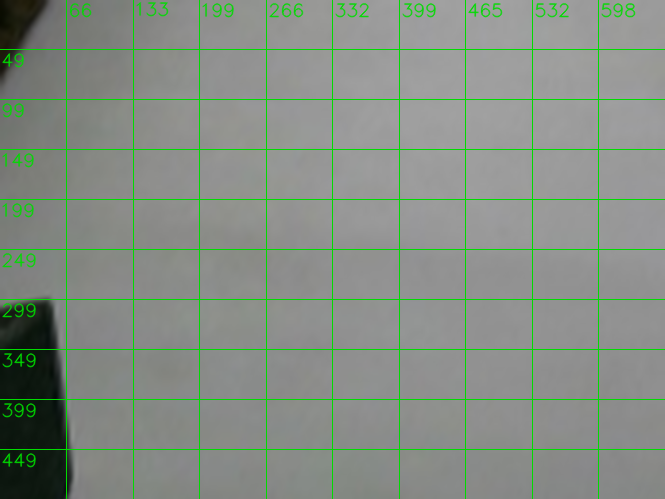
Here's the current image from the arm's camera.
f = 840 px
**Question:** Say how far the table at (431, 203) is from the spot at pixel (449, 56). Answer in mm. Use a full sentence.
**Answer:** The spot at pixel (449, 56) lies at a distance from the table at (431, 203) of about 64 millimeters.

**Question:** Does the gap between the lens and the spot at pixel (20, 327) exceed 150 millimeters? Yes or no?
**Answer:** no

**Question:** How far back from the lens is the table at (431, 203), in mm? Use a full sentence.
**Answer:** The camera sees the table at (431, 203) at a depth of 209 millimeters.

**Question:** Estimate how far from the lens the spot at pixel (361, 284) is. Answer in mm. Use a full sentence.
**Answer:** The depth at the spot at pixel (361, 284) is 191 millimeters.

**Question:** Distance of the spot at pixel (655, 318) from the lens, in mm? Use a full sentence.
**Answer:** The estimated depth of the spot at pixel (655, 318) from the camera is 184 millimeters.

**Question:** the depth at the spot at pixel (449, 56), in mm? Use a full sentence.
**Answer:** The camera sees the spot at pixel (449, 56) at a depth of 252 millimeters.

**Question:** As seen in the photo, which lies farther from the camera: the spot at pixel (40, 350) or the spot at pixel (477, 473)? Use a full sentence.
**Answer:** Between the spot at pixel (40, 350) and the spot at pixel (477, 473), the object deeper in the scene is the spot at pixel (477, 473).

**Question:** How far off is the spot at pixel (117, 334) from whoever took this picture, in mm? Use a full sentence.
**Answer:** The camera's distance to the spot at pixel (117, 334) comes out to 180 millimeters.

